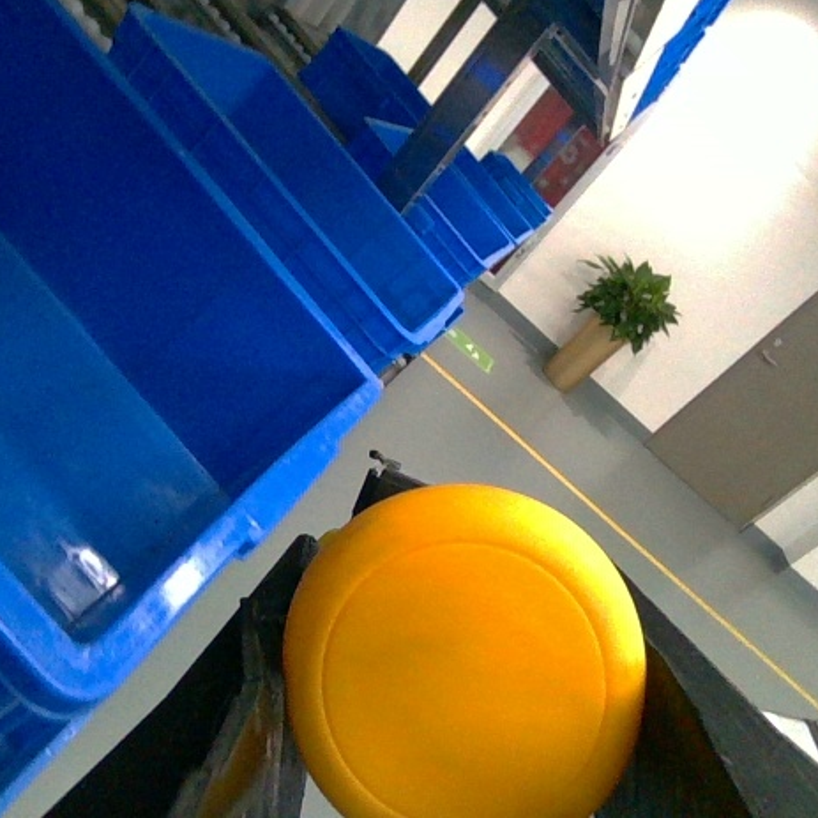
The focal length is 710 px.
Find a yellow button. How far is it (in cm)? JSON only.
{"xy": [469, 672], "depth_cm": 7.0}
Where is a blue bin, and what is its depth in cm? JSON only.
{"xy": [83, 389], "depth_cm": 53.3}
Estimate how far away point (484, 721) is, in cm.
7.0
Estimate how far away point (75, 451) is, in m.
0.495
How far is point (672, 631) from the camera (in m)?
0.075
